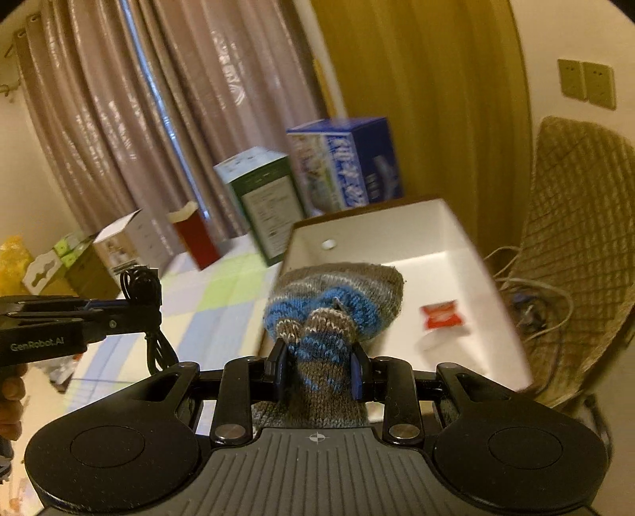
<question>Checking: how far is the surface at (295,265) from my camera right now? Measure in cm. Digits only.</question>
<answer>44.0</answer>
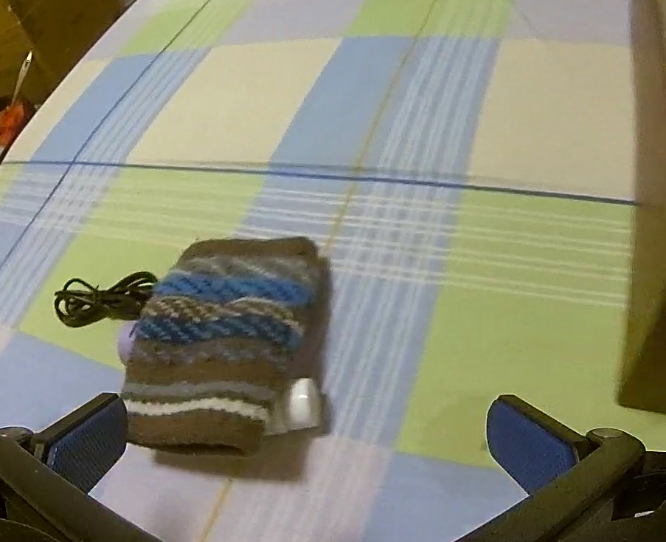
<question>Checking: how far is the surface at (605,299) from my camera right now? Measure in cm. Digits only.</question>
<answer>27.4</answer>
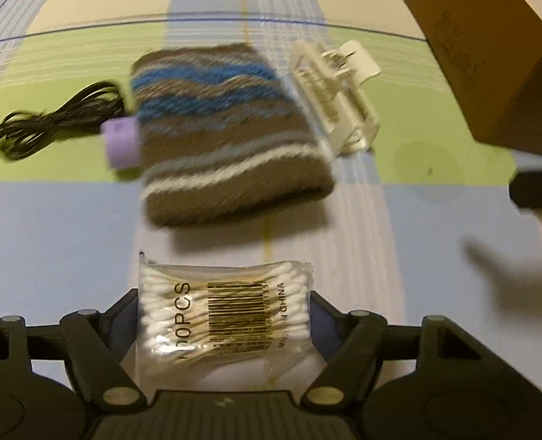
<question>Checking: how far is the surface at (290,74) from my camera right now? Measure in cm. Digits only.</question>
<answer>24.4</answer>
